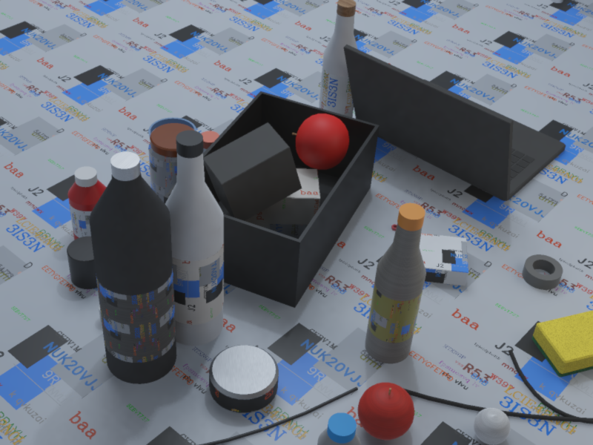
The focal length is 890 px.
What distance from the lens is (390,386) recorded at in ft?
3.424

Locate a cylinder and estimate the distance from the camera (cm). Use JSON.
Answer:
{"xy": [81, 263], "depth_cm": 118.6}

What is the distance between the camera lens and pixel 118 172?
925 mm

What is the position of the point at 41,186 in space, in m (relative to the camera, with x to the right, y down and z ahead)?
(-0.397, -0.056, 1.383)

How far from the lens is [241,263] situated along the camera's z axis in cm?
120.7

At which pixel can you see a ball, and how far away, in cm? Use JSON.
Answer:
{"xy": [491, 426], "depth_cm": 103.5}

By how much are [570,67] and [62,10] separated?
40.46 inches

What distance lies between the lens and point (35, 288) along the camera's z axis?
1214mm

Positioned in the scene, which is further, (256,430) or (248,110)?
(248,110)

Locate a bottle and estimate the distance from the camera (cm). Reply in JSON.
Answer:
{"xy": [196, 247], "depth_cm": 104.2}

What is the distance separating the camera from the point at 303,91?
5.364 feet

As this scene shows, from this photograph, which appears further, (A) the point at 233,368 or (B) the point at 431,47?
(B) the point at 431,47

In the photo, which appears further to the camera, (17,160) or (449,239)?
(17,160)

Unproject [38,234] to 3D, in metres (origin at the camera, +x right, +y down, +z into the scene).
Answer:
(-0.377, 0.018, 1.298)

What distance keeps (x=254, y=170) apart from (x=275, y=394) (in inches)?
11.56

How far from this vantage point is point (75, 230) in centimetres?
127.3

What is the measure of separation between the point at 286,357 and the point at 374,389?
150mm

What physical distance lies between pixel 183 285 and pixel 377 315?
0.243m

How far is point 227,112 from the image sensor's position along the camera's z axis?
5.147 feet

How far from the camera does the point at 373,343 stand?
113.9 cm
